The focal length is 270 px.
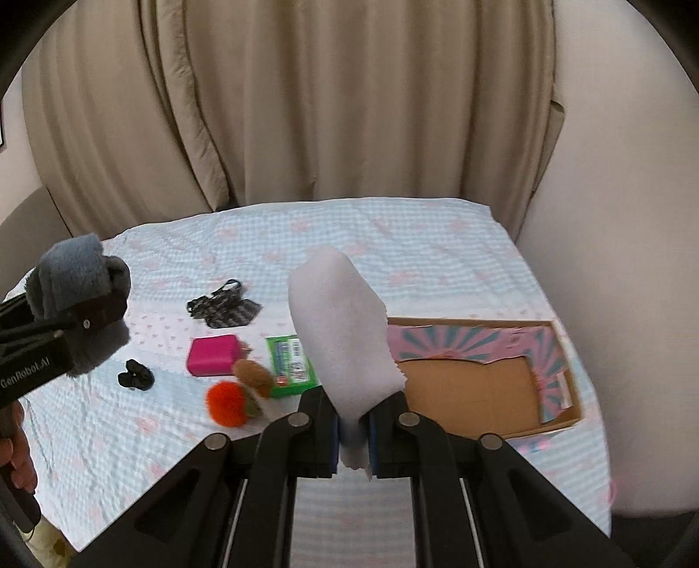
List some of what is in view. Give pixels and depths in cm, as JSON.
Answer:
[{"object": "black scrunchie", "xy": [136, 374], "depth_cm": 37.0}, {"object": "orange pompom", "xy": [227, 402], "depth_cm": 33.5}, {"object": "brown plush", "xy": [254, 372], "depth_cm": 37.5}, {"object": "black patterned scarf", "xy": [225, 306], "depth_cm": 48.6}, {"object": "pale grey cloth", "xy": [345, 337], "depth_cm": 9.2}, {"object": "magenta pouch", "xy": [212, 354], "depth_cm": 40.1}]

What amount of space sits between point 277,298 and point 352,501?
1.279 feet

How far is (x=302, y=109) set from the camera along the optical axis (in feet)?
2.069

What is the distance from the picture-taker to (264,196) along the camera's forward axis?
789 millimetres

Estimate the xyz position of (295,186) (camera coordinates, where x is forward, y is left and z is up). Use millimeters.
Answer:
(808, 182, 367)

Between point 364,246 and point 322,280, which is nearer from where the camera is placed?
point 322,280

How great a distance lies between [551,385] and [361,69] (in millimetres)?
815

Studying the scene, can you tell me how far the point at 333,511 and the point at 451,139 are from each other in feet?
2.943

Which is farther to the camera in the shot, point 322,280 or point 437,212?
point 437,212

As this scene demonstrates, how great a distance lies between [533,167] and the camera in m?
0.596

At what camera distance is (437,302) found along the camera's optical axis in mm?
496

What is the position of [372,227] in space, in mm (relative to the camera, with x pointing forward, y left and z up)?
(621, -52, 171)

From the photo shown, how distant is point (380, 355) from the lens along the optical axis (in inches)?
3.80

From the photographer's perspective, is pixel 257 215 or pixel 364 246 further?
pixel 257 215

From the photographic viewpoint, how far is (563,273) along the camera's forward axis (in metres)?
0.574

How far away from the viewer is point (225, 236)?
2.119ft

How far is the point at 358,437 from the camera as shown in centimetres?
8.8

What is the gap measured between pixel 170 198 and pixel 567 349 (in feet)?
3.935
